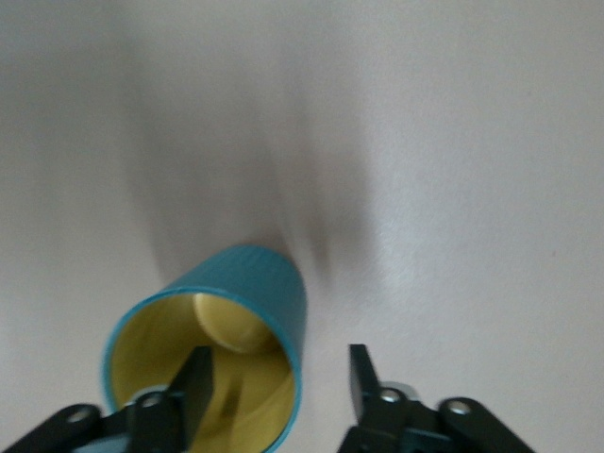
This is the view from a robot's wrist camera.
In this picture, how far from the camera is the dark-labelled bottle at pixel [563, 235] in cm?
This photo doesn't show any dark-labelled bottle.
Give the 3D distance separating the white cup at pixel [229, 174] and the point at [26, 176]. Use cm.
I don't see any white cup in this image.
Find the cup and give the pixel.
[254, 282]
